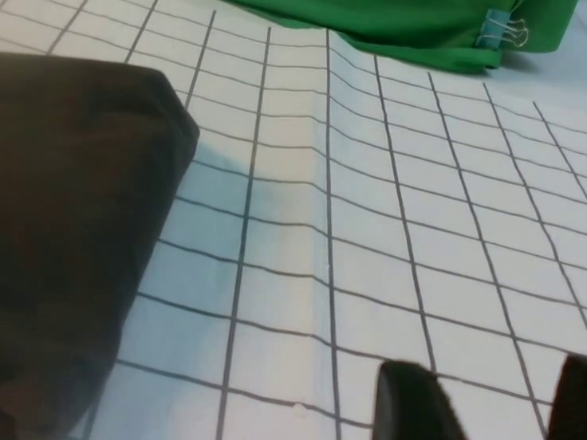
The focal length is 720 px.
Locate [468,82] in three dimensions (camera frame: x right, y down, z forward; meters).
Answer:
(0.150, -0.118, 0.640)

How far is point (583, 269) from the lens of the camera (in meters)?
0.45

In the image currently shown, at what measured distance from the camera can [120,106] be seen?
1.128ft

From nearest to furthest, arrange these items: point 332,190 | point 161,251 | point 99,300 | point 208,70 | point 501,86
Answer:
point 99,300 → point 161,251 → point 332,190 → point 208,70 → point 501,86

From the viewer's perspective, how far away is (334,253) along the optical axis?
1.265 ft

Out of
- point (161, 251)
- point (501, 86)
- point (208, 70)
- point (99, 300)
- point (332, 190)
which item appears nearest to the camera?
point (99, 300)

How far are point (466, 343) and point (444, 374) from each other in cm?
2.9

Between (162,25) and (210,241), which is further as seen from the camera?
(162,25)

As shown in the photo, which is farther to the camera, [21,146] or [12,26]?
[12,26]

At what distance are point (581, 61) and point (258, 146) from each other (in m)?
0.47

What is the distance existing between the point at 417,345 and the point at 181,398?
0.403 ft

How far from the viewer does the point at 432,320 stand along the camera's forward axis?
0.36 metres

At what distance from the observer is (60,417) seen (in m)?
0.23

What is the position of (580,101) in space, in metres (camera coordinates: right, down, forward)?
(0.257, -0.107, 0.682)

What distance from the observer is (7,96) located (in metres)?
0.33

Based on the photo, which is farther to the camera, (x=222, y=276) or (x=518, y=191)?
(x=518, y=191)

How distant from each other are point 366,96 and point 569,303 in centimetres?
22.2

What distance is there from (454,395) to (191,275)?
0.13 meters

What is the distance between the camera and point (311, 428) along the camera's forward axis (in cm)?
28.7

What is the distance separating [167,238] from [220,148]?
0.10 meters

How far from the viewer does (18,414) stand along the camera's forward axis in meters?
0.22

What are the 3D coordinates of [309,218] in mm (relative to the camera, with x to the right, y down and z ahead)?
(9, -1, 404)

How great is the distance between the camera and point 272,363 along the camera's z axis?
308 mm
